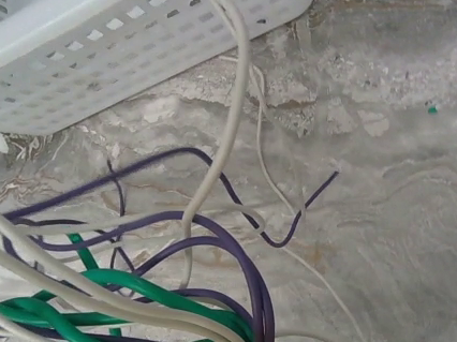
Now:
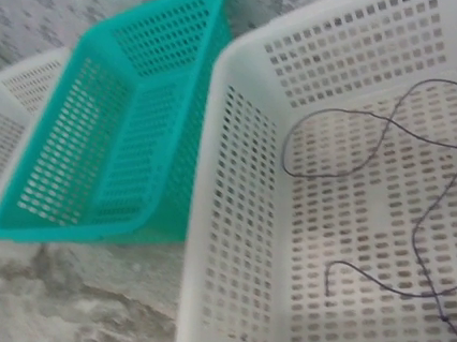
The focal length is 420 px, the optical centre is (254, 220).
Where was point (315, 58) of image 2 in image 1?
out of view
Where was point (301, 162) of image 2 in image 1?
out of view
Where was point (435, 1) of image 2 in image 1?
out of view
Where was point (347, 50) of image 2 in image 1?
out of view
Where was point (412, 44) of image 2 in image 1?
out of view
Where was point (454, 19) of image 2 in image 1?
out of view
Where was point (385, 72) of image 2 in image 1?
out of view
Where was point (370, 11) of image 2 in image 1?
out of view
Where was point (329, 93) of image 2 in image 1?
out of view
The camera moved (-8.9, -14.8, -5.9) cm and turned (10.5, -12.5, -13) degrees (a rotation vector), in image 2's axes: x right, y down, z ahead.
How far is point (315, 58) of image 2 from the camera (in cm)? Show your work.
In image 1: out of view, so can't triangulate
Estimated depth ≈ 42.5 cm
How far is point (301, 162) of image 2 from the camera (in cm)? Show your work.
In image 1: out of view, so can't triangulate
Estimated depth ≈ 44.5 cm
